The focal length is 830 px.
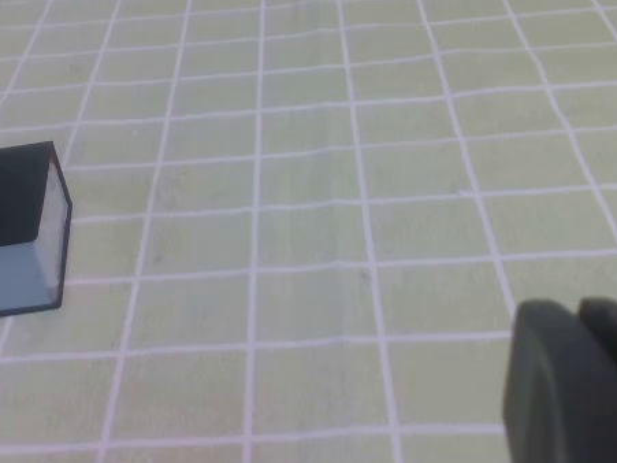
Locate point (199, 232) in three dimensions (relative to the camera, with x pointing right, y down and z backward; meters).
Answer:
(-0.049, 0.000, -0.367)

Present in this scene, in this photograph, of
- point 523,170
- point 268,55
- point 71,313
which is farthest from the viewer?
point 268,55

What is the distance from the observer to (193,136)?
0.423 meters

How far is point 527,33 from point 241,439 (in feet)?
0.992

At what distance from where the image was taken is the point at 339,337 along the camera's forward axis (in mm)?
314

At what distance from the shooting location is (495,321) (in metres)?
0.316

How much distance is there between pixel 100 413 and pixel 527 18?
33.6 cm

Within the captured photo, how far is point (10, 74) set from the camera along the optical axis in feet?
1.605

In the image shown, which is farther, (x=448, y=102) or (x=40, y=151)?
(x=448, y=102)

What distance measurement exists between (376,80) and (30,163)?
0.193 meters

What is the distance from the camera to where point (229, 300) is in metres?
0.334

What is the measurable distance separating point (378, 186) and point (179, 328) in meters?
0.116

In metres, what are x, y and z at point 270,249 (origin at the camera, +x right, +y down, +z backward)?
(-0.016, 0.008, -0.354)

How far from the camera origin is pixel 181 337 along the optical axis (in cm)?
32.0

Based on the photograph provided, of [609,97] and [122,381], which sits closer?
[122,381]

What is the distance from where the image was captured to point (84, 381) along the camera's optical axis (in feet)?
1.008

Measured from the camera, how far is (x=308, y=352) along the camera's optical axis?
0.310 m

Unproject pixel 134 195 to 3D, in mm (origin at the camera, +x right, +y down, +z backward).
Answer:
(-83, -17, -390)

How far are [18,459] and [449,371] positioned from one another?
6.00 inches

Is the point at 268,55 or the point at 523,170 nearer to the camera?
the point at 523,170

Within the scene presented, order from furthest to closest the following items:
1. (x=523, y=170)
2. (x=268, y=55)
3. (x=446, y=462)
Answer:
(x=268, y=55), (x=523, y=170), (x=446, y=462)

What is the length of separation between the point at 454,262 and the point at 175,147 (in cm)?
15.7

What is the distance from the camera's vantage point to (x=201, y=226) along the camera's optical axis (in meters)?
0.369
